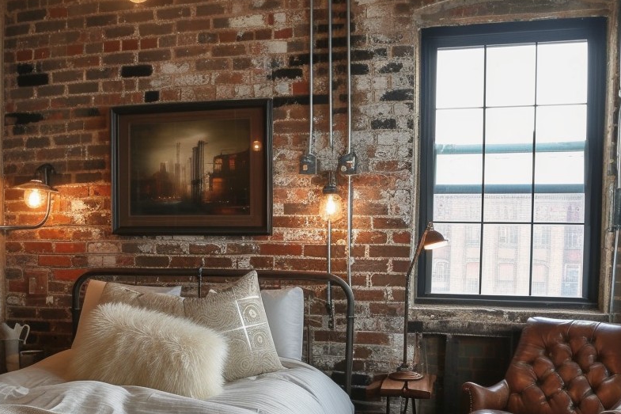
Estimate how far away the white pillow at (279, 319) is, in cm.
355.3
